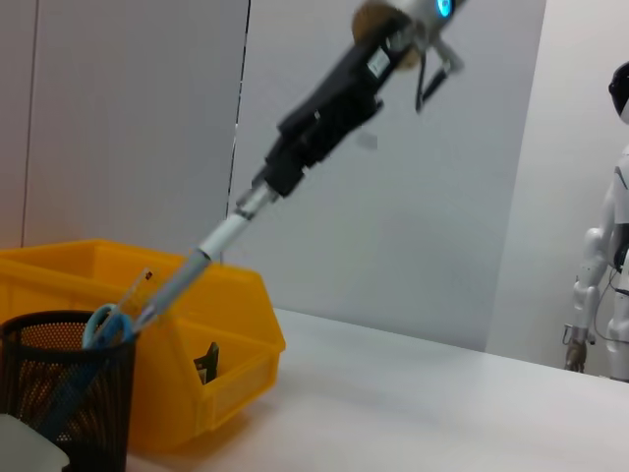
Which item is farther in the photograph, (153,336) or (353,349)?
(353,349)

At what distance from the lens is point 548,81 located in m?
2.32

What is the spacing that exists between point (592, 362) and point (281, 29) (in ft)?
6.27

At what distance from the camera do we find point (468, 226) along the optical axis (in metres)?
0.82

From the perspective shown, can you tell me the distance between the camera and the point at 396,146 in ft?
2.74

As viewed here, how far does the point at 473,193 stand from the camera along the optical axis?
81.7cm

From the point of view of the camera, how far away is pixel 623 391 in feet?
2.39

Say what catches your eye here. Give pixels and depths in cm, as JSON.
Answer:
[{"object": "holder", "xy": [64, 393], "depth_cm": 35.4}, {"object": "pen", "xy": [188, 270], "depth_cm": 40.7}, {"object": "blue scissors handles", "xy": [103, 324], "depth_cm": 38.2}]

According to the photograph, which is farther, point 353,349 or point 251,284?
point 353,349

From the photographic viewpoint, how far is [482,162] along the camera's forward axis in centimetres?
81.0

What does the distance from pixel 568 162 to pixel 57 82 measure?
2.13m

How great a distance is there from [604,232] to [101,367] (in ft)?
6.63

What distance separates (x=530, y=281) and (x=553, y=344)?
25.4 cm

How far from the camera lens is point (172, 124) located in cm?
71.9

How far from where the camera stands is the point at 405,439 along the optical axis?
52.6 cm

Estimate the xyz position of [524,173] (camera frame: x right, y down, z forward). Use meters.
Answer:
(0.844, -0.252, 2.346)

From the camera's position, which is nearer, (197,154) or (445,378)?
(445,378)

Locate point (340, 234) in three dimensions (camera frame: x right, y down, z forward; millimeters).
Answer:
(48, -5, 869)
